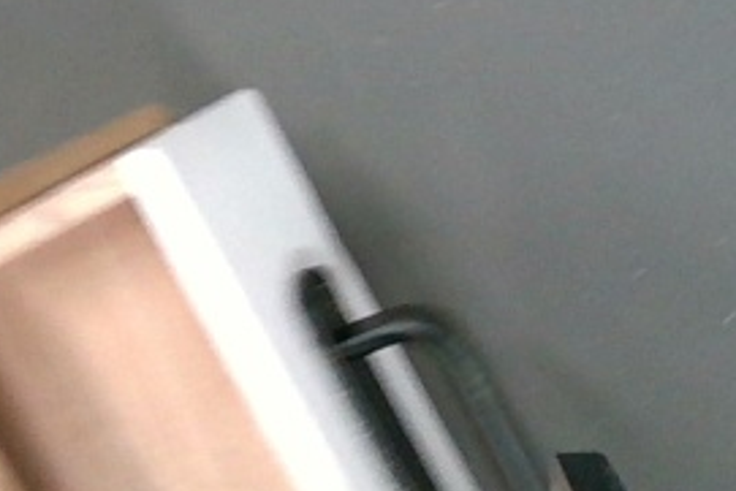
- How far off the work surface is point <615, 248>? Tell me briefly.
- It's 0.0cm up.
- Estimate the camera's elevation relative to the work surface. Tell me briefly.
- The camera is at 42.4cm.
